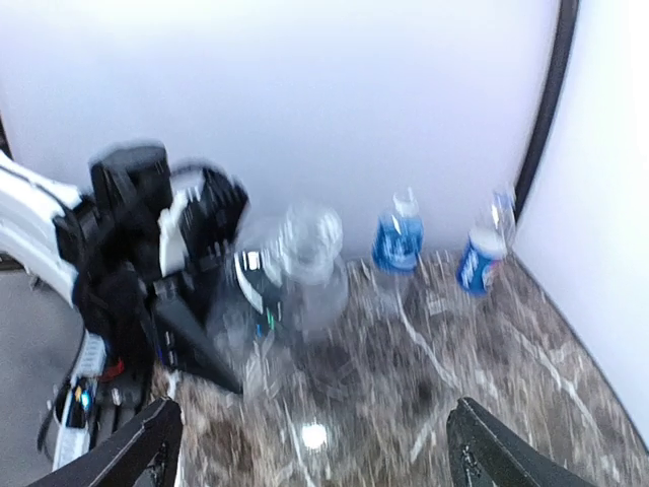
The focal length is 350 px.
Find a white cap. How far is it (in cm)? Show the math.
Pixel: (407, 207)
Opposite edges: (401, 193), (410, 216)
Apparent span = √((410 - 401)² + (216 - 193)²) = 25 px
Physical span ≈ 3.4 cm
Distance from the camera = focal length · physical span / apparent span = 350 · 3.4 / 25 = 47.6 cm
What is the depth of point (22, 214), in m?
0.287
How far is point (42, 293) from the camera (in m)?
0.514
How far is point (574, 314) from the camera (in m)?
0.531
